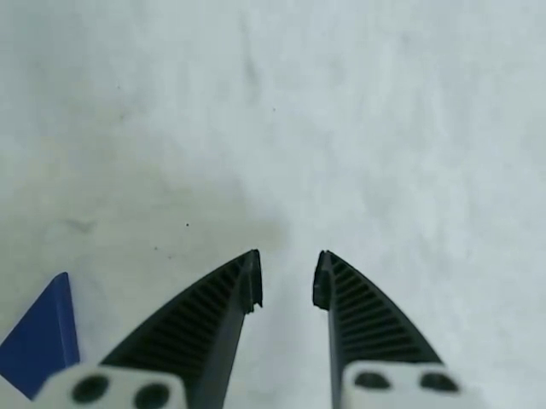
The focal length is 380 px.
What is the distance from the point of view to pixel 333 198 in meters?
0.142

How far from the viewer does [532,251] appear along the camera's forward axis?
14.1 centimetres

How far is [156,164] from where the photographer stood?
0.144 meters

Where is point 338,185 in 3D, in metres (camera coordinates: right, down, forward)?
(0.021, -0.007, 0.141)

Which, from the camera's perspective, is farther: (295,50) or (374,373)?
(295,50)

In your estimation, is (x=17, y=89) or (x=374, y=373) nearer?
(x=374, y=373)

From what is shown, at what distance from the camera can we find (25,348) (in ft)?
0.481

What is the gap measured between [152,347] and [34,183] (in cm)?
9.6

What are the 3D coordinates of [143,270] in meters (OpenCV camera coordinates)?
(-0.054, 0.026, 0.150)

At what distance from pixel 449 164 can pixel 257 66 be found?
0.252 feet

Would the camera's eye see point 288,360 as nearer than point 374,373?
No

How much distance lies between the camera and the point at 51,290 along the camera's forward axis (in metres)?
0.145

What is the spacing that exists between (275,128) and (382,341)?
0.083m

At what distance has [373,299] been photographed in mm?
101

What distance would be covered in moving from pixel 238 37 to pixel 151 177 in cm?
6.0

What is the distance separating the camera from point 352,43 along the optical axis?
0.134 metres

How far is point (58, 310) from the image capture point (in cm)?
14.5

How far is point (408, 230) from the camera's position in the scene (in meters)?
0.142

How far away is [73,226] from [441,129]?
0.142m

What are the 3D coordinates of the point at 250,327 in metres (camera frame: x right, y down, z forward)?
(-0.012, 0.048, 0.151)

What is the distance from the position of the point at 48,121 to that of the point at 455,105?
0.148 m
